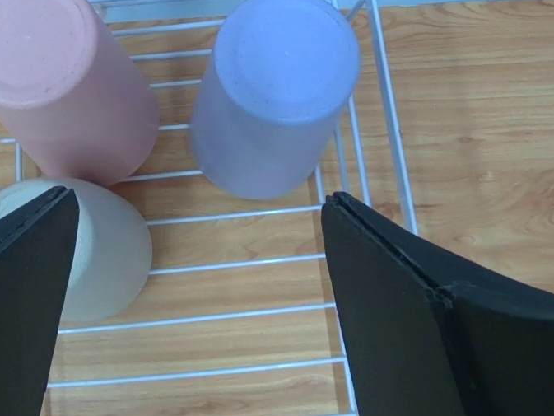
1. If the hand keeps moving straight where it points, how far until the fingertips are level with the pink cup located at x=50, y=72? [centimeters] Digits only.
7.9
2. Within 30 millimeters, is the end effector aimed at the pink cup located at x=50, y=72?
No
